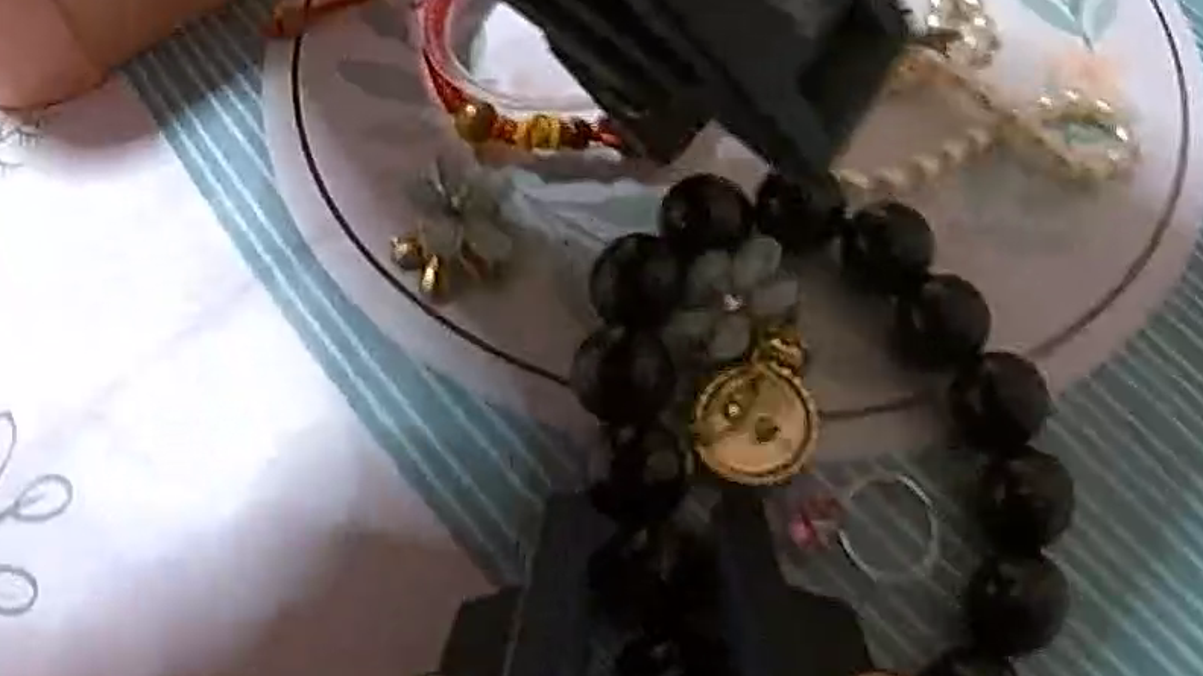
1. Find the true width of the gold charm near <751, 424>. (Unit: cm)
I'd put it at 2 cm.
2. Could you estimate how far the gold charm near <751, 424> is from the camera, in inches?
That's 5 in.
